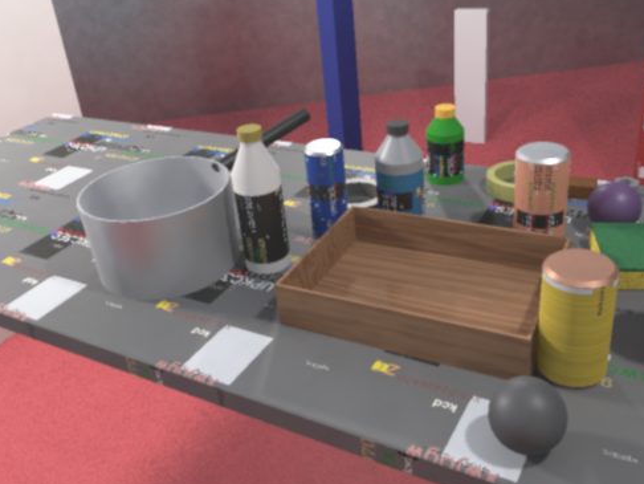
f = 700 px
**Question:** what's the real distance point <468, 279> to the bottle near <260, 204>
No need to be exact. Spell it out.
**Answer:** Twenty-seven centimetres.

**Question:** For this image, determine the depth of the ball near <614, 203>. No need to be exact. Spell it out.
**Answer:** Eighty-nine centimetres.

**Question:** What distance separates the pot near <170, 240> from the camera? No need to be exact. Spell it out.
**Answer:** Eighty-five centimetres.

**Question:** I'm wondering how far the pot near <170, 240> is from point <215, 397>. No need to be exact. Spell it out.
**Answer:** Twenty-one centimetres.

